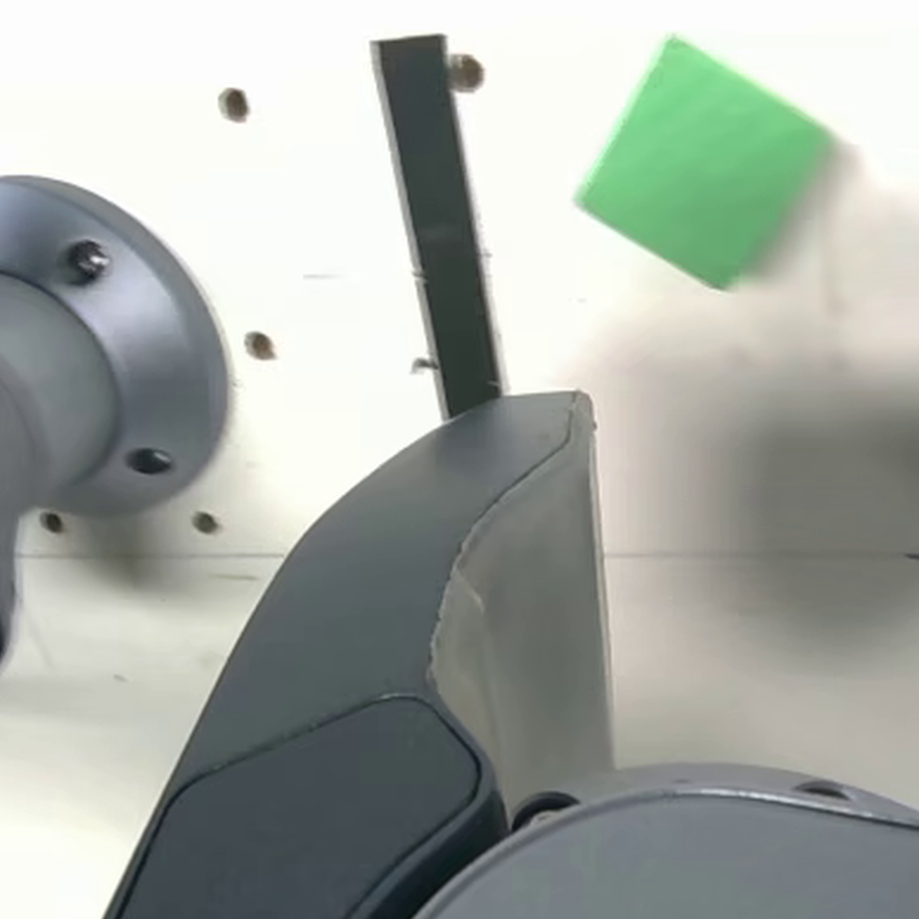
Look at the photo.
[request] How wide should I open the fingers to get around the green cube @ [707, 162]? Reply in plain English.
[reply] The green cube @ [707, 162] measures 0.040 metres across.
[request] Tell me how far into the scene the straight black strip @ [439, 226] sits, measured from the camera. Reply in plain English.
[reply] The depth of the straight black strip @ [439, 226] is 0.249 metres.
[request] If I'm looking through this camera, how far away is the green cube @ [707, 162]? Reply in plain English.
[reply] The range from the camera to the green cube @ [707, 162] is 0.193 metres.
